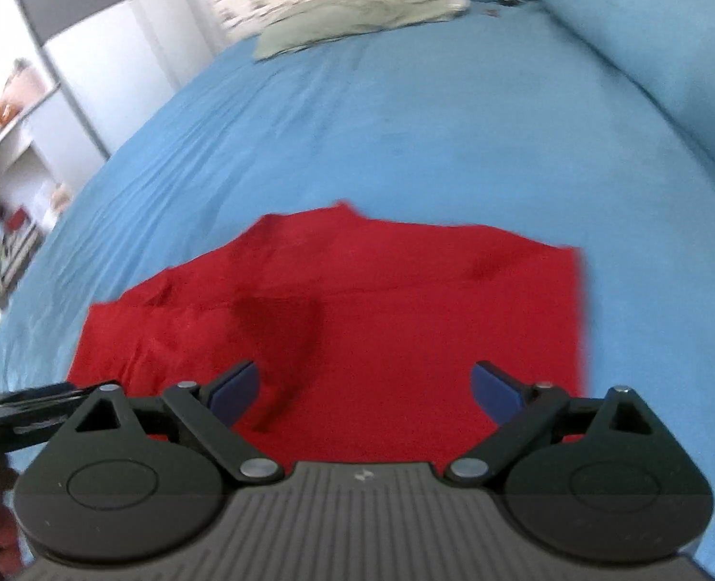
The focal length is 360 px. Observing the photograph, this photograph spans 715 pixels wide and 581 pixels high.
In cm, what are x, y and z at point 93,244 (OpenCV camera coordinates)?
(-42.5, -7.3, 45.7)

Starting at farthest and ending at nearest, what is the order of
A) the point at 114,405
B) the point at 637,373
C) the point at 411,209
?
the point at 411,209 → the point at 637,373 → the point at 114,405

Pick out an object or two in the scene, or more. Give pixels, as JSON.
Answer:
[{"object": "rolled blue duvet", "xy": [655, 71]}]

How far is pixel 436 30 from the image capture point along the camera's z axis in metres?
0.685

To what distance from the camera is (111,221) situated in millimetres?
485

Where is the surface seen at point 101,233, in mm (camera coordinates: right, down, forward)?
(-418, -92, 471)

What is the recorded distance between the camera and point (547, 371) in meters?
0.184

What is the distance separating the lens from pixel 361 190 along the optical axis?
340mm

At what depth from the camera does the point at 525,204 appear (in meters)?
0.270

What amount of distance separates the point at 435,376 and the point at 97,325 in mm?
365

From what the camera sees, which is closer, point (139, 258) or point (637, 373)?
point (637, 373)

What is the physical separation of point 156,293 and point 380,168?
26.6 cm

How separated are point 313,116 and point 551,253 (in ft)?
1.351

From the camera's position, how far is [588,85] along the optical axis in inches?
14.64

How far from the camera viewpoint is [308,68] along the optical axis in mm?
692

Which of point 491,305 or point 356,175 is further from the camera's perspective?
point 356,175

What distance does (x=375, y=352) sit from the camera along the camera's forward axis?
22.4 centimetres

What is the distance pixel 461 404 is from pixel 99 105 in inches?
48.43
